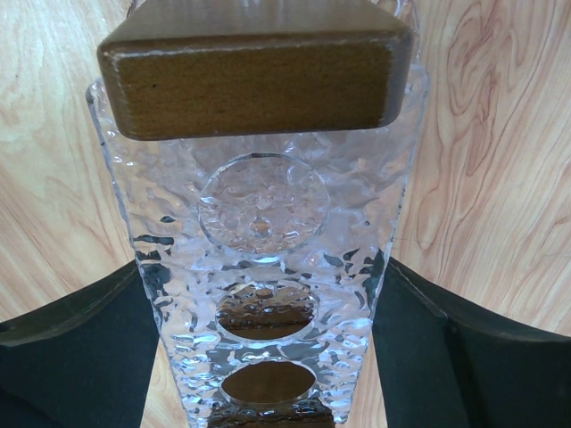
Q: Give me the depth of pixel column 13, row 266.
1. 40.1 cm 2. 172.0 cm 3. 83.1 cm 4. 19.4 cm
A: 4
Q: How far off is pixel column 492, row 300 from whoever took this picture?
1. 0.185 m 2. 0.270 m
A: 2
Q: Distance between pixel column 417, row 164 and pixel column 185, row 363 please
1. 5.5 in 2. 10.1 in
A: 1
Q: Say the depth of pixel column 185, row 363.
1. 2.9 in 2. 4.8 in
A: 2
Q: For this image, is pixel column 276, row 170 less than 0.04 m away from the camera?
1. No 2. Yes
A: 1
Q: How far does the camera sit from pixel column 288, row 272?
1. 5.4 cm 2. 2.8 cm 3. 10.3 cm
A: 3
